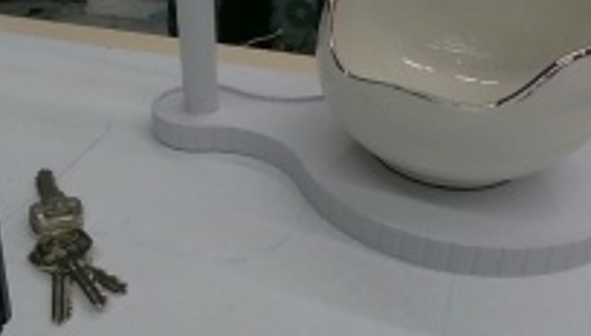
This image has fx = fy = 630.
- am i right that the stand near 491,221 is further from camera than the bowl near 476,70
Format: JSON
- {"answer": false}
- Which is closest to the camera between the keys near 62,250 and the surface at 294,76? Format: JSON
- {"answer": "keys near 62,250"}
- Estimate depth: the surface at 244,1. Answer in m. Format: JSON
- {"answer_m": 1.796}
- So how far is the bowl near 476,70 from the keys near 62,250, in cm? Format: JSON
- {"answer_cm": 23.1}
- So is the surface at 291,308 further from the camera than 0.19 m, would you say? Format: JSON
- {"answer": true}
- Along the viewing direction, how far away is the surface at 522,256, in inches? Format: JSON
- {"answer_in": 10.7}
